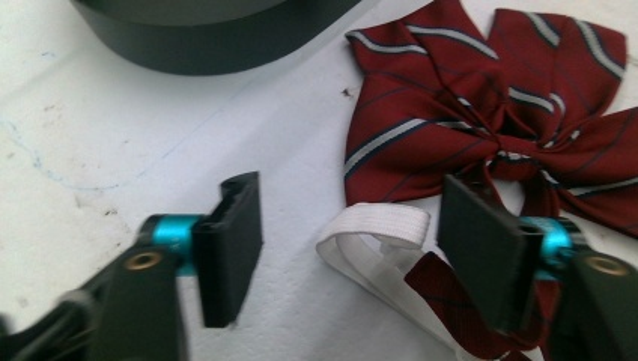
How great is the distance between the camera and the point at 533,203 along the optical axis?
12.9cm

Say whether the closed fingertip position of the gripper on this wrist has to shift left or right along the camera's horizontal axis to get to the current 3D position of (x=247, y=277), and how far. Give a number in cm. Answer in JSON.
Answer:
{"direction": "left", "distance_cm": 2.9}

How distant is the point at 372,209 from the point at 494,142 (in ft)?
0.205

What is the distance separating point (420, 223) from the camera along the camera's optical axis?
9.3 cm

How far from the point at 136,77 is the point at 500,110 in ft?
0.557

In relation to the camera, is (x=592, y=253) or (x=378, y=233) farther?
(x=378, y=233)

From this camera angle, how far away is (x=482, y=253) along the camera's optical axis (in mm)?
74

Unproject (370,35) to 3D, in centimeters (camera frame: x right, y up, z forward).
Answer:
(2.6, 7.2, 16.2)

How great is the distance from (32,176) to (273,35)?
0.400 ft

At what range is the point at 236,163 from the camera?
0.467 ft

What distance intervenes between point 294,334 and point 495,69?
0.458 ft

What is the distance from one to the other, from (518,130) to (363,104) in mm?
64

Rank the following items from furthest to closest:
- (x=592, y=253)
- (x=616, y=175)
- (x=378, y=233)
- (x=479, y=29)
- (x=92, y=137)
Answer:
(x=479, y=29), (x=92, y=137), (x=616, y=175), (x=378, y=233), (x=592, y=253)

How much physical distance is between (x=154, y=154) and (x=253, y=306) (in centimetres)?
7.9

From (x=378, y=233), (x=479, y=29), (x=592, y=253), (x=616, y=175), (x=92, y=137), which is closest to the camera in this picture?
(x=592, y=253)

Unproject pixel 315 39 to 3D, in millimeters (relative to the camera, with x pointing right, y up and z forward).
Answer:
(-2, 73, 169)

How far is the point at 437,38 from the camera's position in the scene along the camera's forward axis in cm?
15.3

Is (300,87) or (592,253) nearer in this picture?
(592,253)

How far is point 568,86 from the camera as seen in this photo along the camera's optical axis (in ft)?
0.487

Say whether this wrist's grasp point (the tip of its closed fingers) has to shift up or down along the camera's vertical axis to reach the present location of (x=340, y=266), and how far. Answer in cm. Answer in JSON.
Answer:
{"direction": "down", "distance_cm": 2.5}

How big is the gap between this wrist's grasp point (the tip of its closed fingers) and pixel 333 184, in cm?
2.6

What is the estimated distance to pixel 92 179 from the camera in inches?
5.48

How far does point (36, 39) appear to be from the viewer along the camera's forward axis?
0.556 ft

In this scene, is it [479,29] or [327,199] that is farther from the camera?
[479,29]

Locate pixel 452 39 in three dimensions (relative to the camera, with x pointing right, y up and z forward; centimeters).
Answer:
(6.2, 6.6, 15.1)

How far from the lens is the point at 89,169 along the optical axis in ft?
0.463

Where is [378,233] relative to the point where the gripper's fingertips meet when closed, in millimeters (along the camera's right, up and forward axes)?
(8, -8, -19)
